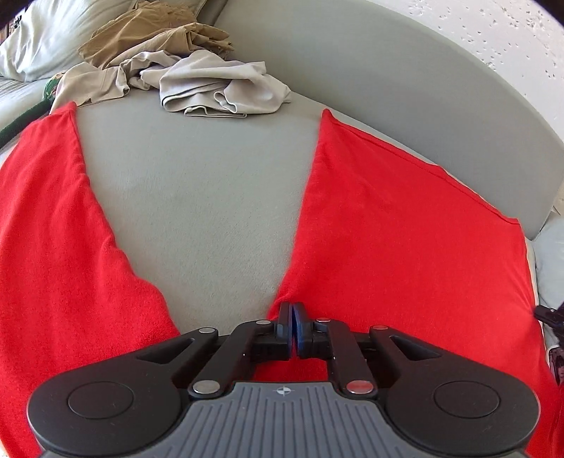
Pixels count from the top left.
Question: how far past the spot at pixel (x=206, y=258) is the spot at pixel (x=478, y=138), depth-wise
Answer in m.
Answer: 0.203 m

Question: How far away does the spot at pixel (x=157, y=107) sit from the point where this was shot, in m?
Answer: 0.271 m

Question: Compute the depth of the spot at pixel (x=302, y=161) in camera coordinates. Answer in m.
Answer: 0.266 m

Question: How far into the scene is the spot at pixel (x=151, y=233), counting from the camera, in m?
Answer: 0.157 m

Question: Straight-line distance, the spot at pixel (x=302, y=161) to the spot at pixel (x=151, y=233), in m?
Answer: 0.172 m

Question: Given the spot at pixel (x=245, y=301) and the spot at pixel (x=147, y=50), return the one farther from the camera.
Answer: The spot at pixel (x=147, y=50)

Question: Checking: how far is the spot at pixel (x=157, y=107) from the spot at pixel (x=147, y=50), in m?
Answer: 0.141 m

